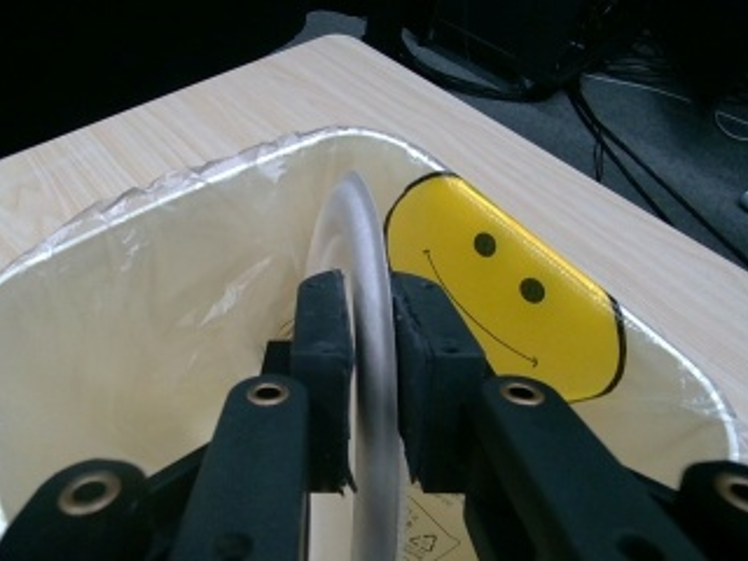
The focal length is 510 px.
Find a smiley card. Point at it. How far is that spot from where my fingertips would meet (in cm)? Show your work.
Where the fingertips would meet: at (361, 309), depth ≈ 11.2 cm
Smiley card: at (541, 316), depth ≈ 15.9 cm
Ahead = object depth - fingertip depth = 15.9 - 11.2 = 4.7 cm
Right of the fingertips ≈ 6.0 cm
Down from the fingertips ≈ 0.5 cm
Distance = sqrt(ahead^2 + right^2 + down^2) = sqrt(4.7^2 + 6.0^2 + 0.5^2) = 7.6 cm
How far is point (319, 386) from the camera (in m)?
0.079
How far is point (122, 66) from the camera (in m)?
1.125
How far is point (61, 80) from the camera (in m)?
1.054
